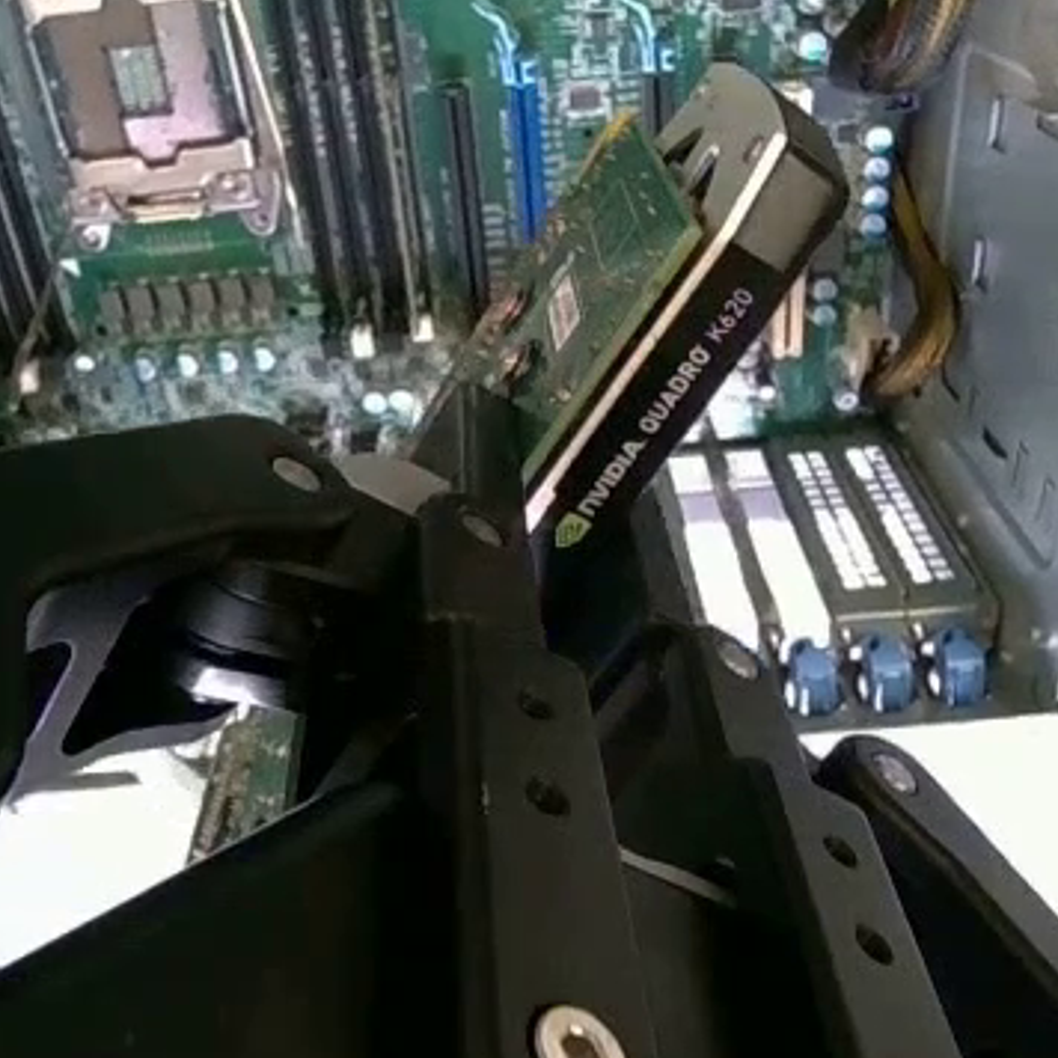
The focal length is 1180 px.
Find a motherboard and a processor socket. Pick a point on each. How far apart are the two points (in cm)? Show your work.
Motherboard: pixel (224, 99), depth: about 35.9 cm
Processor socket: pixel (132, 10), depth: about 34.4 cm
Gap across the image: about 3.2 cm
Depth gap = 35.9 - 34.4 = 1.5 cm
Total distance = sqrt(gap across the image^2 + depth gap^2) = sqrt(3.2^2 + 1.5^2) = 3.5 cm
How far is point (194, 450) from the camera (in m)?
0.106
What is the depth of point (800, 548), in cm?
36.2
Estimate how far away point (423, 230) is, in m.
0.381
